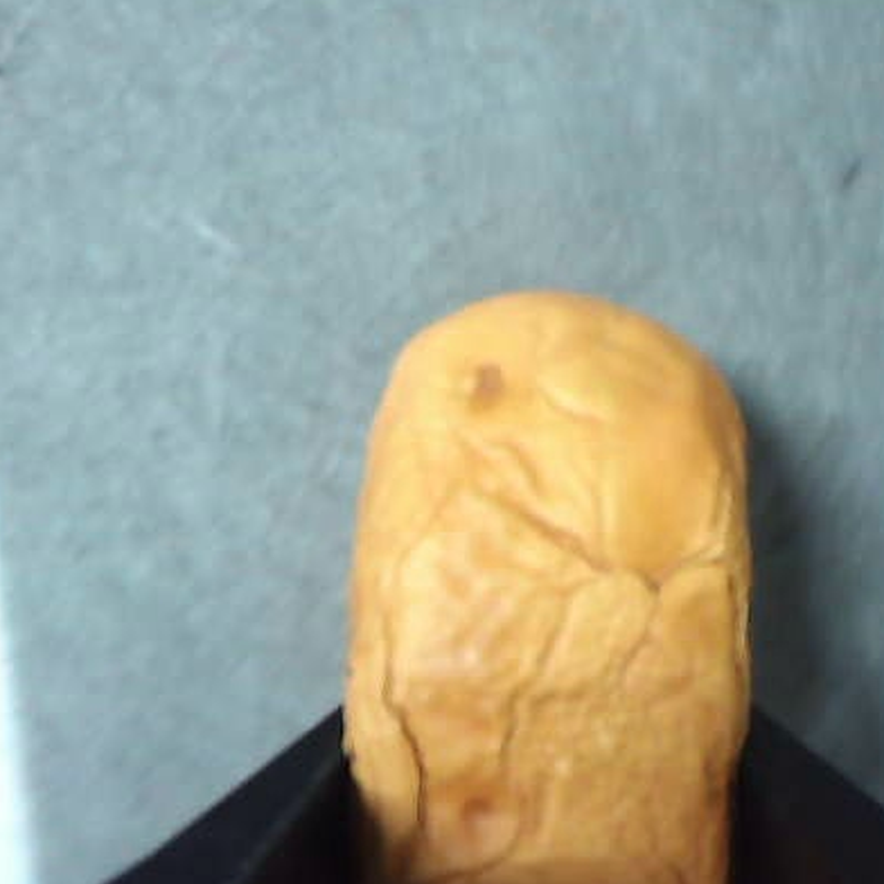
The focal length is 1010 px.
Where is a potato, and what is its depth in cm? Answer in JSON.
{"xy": [546, 709], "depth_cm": 9.9}
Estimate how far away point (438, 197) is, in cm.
16.2
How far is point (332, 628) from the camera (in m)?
0.155
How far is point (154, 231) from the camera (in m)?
0.166
